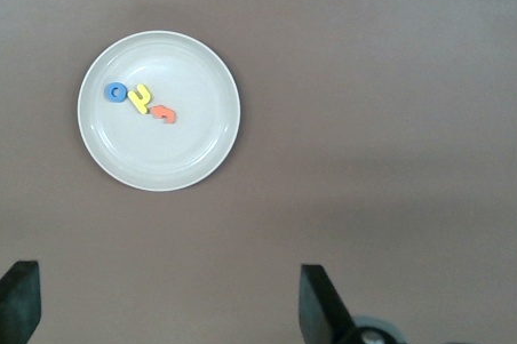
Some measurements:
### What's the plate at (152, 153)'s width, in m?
0.198

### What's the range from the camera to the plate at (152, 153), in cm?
56.8

